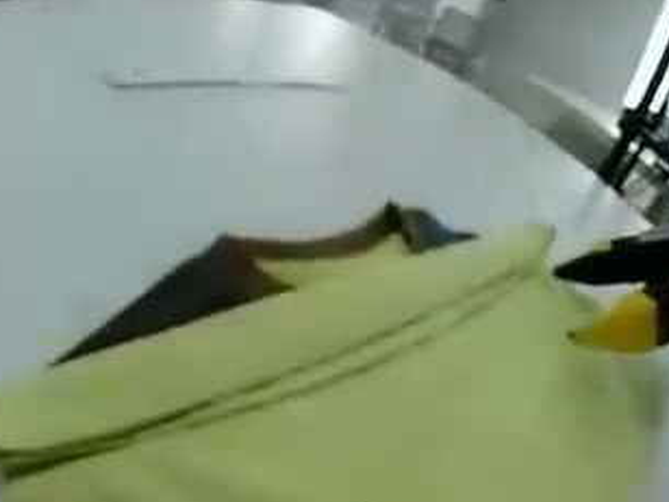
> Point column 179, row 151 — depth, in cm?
29.1 cm
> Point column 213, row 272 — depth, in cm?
19.9 cm
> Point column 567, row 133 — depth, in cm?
203.8 cm
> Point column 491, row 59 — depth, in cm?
480.9 cm
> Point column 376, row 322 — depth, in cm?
20.4 cm
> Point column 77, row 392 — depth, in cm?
12.1 cm
